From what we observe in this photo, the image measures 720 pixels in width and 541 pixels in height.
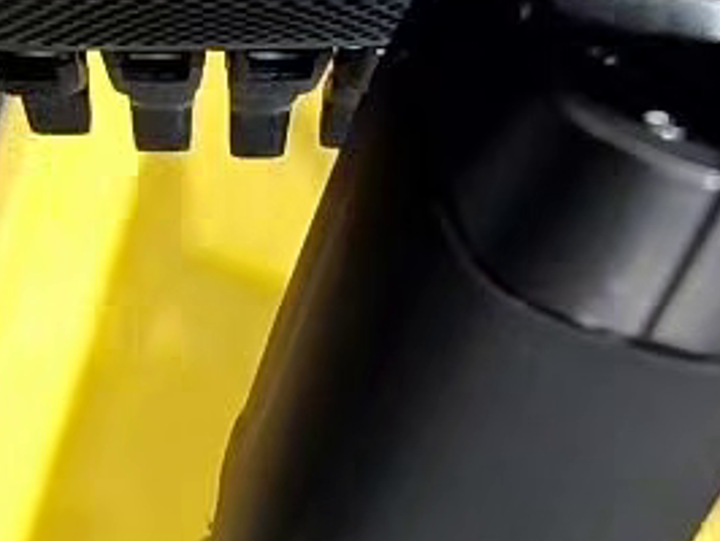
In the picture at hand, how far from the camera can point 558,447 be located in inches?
3.04

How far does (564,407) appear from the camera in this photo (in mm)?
75

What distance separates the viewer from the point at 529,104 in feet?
0.209

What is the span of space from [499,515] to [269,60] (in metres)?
0.090

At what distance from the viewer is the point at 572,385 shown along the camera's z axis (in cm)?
7.3

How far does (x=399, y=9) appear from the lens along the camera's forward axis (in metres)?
0.091

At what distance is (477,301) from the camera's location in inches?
2.77

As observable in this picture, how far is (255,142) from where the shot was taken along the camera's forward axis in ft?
0.645

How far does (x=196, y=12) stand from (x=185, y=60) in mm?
78

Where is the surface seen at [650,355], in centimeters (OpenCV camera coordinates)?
(2.2, 0.6, 7.0)

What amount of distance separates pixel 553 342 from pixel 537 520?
2.0cm

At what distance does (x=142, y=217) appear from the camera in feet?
1.851

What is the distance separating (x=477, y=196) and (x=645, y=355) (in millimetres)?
18

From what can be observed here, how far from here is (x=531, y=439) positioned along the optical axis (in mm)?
77

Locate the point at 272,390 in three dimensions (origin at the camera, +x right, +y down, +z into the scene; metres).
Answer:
(-0.010, 0.013, 0.093)

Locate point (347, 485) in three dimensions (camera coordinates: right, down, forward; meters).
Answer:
(-0.002, 0.022, 0.086)
